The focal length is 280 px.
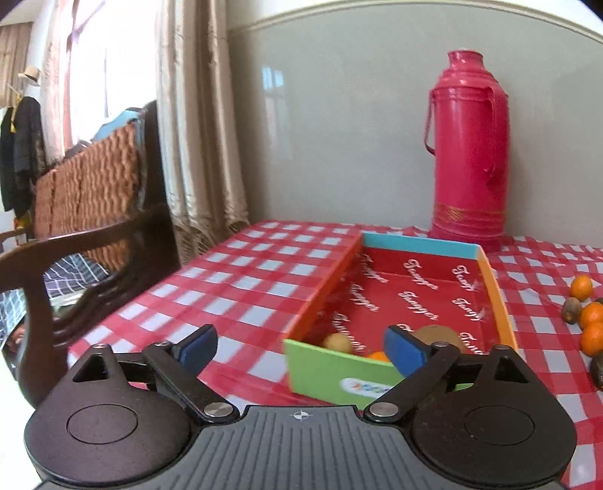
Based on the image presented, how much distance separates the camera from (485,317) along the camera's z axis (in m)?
0.243

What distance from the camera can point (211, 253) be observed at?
50.5 centimetres

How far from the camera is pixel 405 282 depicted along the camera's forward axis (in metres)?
0.357

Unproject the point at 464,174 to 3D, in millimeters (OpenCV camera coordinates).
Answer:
(261, -139, 384)

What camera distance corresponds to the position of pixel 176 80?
0.518 meters

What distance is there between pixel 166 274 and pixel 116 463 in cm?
78.7

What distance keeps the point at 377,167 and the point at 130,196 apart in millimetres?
665

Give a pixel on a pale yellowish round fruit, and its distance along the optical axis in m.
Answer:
[337, 342], 0.225 m

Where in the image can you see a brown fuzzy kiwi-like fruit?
(438, 334)

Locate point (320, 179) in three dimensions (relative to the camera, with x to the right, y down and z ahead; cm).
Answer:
(4.4, -19.1, 64.5)

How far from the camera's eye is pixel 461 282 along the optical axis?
33.8 cm

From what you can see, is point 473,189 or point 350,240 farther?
point 350,240

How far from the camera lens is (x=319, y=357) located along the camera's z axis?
177 millimetres

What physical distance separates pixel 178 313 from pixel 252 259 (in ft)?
0.569

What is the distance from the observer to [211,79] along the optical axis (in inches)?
21.93

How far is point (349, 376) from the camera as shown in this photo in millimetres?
173

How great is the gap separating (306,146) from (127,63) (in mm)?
1043

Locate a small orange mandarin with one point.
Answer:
[378,355]

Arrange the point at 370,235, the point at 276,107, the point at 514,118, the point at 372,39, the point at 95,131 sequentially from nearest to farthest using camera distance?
the point at 370,235
the point at 514,118
the point at 372,39
the point at 276,107
the point at 95,131

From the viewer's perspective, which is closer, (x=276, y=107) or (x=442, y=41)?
(x=442, y=41)
